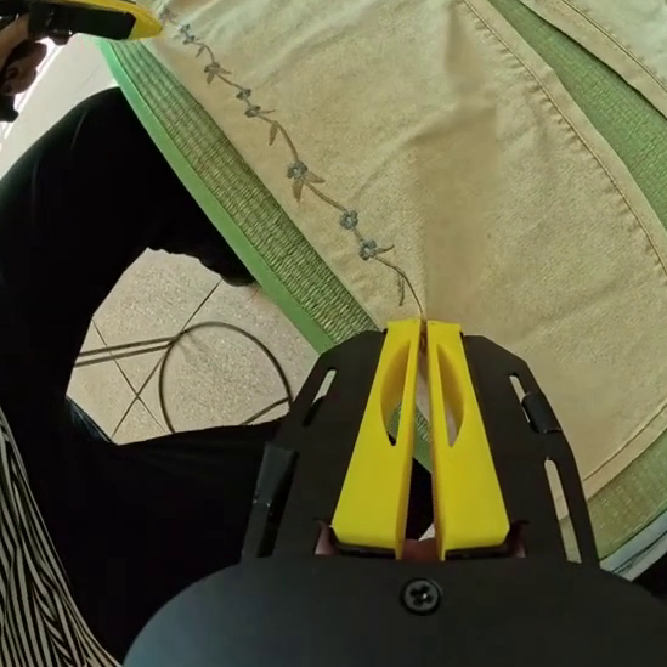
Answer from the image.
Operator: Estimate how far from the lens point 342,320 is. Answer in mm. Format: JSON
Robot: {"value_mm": 183}
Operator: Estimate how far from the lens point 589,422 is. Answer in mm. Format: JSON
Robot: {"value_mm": 150}
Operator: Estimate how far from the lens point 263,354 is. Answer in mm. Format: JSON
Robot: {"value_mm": 741}
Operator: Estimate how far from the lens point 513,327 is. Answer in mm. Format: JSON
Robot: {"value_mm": 156}
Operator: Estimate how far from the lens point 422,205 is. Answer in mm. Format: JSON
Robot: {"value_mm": 162}
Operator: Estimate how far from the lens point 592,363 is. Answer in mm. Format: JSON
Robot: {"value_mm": 146}
